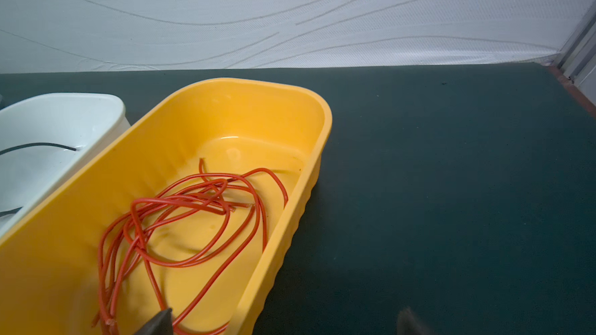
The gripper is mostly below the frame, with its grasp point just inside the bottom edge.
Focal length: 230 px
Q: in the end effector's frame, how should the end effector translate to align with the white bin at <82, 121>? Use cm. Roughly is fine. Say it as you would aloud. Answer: Left: twenty-three centimetres and up: four centimetres
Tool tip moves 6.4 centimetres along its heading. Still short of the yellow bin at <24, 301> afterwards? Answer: No
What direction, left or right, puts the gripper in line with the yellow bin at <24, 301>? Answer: Left
